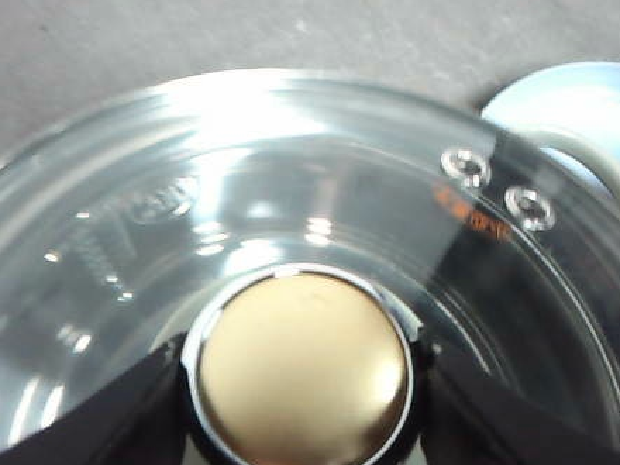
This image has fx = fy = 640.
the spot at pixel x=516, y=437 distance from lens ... 3.5 inches
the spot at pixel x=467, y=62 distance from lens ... 16.2 inches
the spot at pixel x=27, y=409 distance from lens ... 8.5 inches
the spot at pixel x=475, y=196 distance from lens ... 8.6 inches
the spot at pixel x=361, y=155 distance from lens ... 8.8 inches
